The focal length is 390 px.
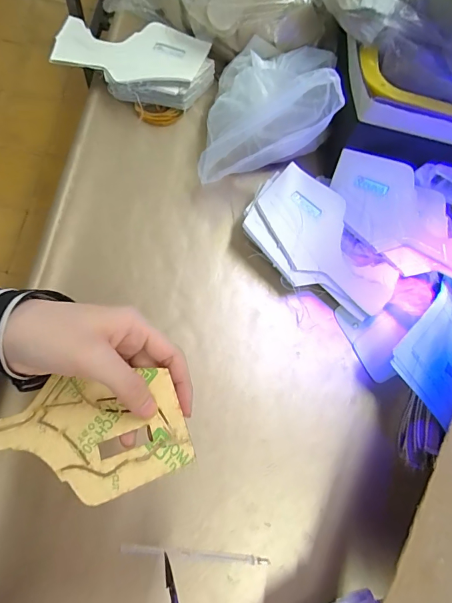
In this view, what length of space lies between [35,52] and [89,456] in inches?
54.69

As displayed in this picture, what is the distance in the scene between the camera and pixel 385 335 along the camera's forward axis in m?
0.40

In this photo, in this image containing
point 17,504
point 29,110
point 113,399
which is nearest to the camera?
point 113,399

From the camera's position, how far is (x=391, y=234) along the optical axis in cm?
41.0

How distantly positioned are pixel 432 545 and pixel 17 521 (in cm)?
32.7

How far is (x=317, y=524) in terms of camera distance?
348mm

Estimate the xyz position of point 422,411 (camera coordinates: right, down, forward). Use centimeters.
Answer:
(18.1, 10.2, 35.6)

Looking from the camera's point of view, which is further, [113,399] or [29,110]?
[29,110]

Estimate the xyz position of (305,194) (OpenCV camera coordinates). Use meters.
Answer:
(0.082, -0.111, 0.401)

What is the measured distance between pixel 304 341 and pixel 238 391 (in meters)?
0.08

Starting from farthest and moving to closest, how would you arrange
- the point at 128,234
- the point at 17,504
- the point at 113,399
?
the point at 128,234, the point at 17,504, the point at 113,399

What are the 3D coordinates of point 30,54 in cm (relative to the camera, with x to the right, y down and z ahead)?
(-60.8, -76.7, 119.9)

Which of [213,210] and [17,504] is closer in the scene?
[17,504]

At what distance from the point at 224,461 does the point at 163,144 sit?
33.9cm

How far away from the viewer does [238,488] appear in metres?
0.35

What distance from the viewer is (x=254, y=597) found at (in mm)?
329

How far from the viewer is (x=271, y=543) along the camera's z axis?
34.0 centimetres

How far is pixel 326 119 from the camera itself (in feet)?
1.11

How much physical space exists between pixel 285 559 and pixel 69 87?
1338 millimetres

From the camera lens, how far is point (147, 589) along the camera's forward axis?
12.63 inches

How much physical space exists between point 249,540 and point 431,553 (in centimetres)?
14.5

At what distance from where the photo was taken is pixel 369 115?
0.35m

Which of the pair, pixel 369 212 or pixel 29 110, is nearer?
pixel 369 212
